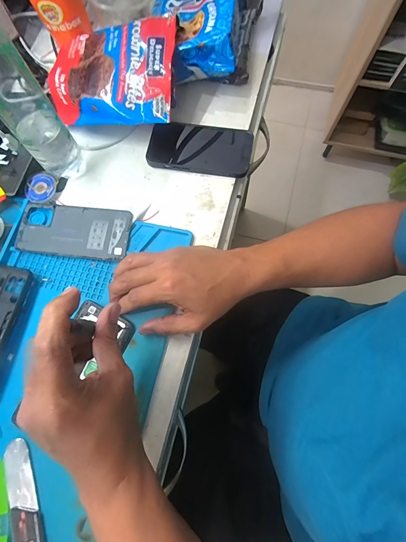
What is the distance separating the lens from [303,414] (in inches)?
12.25

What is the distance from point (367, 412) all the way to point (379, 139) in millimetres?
1161

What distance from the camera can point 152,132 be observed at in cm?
41.5

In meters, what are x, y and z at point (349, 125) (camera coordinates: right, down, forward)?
(0.578, -0.575, 1.128)

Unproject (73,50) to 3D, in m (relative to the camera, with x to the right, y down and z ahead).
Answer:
(-0.195, -0.331, 0.420)

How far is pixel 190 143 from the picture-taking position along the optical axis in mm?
425

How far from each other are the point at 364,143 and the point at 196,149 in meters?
1.02

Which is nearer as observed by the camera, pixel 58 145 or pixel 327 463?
pixel 327 463

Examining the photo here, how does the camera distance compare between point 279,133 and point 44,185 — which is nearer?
point 44,185

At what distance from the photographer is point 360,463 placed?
0.788ft

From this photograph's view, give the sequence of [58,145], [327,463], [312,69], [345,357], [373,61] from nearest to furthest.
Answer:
[327,463] < [345,357] < [58,145] < [373,61] < [312,69]

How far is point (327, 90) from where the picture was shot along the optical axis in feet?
4.43

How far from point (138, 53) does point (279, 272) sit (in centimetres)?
34.8

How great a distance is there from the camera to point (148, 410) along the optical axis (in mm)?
319

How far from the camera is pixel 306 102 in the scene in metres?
1.38

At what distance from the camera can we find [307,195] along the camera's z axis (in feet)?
4.68

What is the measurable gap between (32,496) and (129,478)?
0.16m

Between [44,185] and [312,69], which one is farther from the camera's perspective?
[312,69]

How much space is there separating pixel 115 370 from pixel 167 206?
9.38 inches

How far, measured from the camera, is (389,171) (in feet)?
4.05

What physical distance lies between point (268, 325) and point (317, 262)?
21.5 centimetres

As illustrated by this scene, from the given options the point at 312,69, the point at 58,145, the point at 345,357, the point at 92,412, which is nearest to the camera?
the point at 92,412

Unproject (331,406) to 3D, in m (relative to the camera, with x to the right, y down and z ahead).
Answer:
(0.133, 0.141, 0.293)
